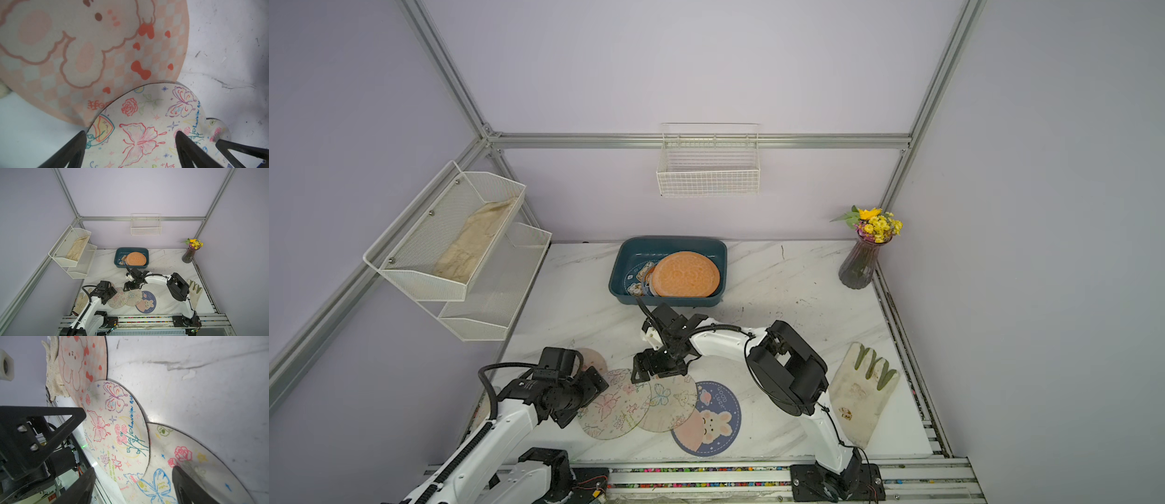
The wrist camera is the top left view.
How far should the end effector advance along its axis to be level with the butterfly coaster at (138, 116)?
0.9 in more.
